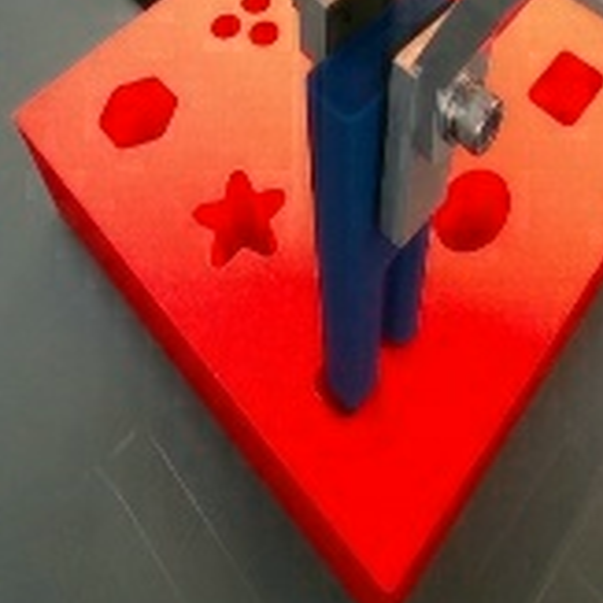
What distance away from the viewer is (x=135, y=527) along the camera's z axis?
0.781ft

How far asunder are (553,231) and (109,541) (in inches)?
7.87

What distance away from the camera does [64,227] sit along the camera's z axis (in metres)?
0.306

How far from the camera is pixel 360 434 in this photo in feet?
0.641

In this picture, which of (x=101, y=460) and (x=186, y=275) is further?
(x=101, y=460)

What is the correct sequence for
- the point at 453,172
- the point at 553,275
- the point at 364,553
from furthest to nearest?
the point at 453,172 > the point at 553,275 > the point at 364,553

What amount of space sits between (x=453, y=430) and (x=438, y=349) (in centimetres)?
2.4

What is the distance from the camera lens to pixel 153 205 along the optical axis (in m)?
0.242

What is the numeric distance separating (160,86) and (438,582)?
0.671 ft

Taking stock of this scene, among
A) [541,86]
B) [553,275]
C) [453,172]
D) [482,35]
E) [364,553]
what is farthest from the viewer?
[541,86]

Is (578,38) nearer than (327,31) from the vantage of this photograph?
No

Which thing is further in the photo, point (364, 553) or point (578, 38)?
point (578, 38)

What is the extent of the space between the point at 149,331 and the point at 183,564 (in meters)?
0.084

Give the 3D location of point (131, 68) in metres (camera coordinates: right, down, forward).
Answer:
(-0.080, -0.083, 0.279)

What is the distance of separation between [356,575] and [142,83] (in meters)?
0.192

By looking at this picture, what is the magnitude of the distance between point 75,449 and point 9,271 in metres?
0.087

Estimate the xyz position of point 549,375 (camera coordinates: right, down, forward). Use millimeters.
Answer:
(111, 25, 252)

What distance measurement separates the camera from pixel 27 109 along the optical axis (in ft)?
0.889

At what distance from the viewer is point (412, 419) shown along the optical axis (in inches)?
7.73

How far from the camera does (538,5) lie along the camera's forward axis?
28.2cm

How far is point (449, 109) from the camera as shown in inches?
4.37

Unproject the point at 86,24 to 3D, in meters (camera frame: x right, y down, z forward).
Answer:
(-0.136, -0.133, 0.375)

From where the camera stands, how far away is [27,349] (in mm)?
277
